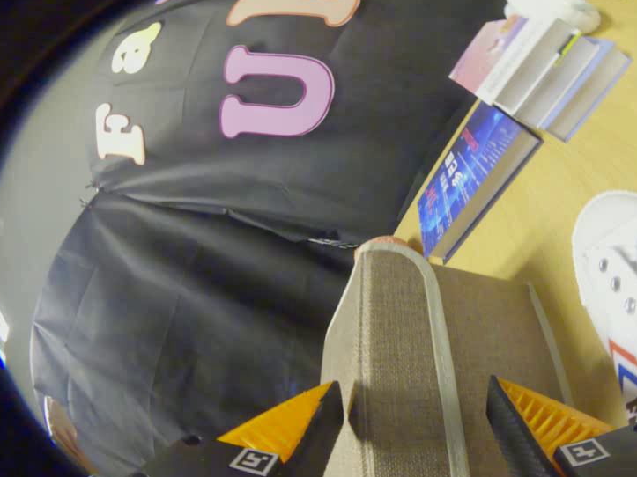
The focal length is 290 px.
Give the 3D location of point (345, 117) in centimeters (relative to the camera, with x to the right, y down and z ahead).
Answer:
(4.7, -37.3, 72.0)

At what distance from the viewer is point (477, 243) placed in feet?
1.169

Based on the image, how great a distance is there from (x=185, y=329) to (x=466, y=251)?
2.468 ft

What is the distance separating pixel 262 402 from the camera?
614 millimetres

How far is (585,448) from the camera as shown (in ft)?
0.106

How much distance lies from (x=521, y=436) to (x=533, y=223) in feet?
0.894

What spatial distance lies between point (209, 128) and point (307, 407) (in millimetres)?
936

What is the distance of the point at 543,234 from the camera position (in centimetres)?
23.0

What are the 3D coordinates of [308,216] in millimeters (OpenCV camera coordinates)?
(-35, -81, 962)

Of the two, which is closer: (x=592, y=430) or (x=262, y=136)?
(x=592, y=430)

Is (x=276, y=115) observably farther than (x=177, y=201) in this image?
No

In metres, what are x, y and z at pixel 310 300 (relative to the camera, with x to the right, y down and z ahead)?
(-0.028, 0.204, 0.831)

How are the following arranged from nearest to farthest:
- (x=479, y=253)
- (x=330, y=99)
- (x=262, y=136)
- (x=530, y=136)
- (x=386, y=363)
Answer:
(x=386, y=363) < (x=530, y=136) < (x=479, y=253) < (x=330, y=99) < (x=262, y=136)

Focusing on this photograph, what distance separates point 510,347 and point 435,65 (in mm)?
691

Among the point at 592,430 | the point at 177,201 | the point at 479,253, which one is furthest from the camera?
the point at 177,201

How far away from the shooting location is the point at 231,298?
2.670 feet

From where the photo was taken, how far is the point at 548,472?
0.034 metres

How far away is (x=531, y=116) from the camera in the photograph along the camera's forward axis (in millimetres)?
217

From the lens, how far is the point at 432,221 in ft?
1.505

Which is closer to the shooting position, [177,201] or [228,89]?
[228,89]

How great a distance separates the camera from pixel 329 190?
886 millimetres

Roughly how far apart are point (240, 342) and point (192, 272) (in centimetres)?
30.7

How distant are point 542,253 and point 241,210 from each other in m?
0.922
